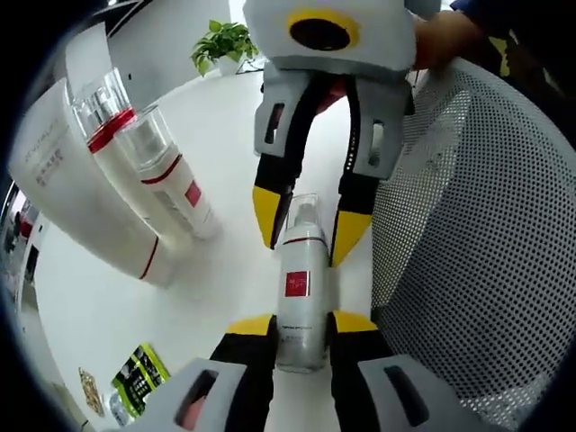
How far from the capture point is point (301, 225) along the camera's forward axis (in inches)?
5.13

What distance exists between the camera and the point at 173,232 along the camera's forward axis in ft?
0.48

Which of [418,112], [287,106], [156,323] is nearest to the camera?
[287,106]

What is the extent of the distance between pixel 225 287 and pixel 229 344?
75 millimetres

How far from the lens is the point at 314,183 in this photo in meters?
0.19

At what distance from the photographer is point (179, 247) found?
0.511 feet

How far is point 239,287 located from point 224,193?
106 millimetres

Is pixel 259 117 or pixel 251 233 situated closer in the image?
pixel 259 117

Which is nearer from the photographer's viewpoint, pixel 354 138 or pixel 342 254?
pixel 354 138

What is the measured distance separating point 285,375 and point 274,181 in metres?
0.13

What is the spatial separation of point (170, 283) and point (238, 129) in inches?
10.12

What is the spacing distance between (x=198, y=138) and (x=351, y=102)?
294mm

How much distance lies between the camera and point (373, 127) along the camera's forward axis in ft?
0.29

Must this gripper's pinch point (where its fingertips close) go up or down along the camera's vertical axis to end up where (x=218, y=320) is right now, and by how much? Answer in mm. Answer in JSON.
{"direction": "down", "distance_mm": 20}

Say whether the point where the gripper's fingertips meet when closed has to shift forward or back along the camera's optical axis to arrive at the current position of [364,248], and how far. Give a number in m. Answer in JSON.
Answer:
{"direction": "forward", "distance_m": 0.023}

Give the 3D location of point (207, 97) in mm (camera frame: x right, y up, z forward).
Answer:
(-290, 421, 460)

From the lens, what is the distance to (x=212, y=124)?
306 millimetres

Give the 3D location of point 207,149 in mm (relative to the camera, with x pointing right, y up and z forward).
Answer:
(-136, 118, 250)

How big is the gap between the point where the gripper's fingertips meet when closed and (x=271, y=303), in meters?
0.02

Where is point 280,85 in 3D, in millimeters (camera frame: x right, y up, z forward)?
(-10, 85, 91)

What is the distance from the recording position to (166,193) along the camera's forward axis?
0.332ft

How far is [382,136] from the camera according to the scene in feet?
0.29

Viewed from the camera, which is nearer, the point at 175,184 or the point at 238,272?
the point at 175,184

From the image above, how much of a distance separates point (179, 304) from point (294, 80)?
0.18 metres

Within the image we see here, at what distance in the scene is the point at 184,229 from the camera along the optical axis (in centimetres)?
15.4

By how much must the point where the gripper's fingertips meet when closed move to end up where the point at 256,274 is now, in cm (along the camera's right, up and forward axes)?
(-2.9, 1.4, 1.7)

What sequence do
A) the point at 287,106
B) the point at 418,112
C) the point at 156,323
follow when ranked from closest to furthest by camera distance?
the point at 287,106
the point at 156,323
the point at 418,112
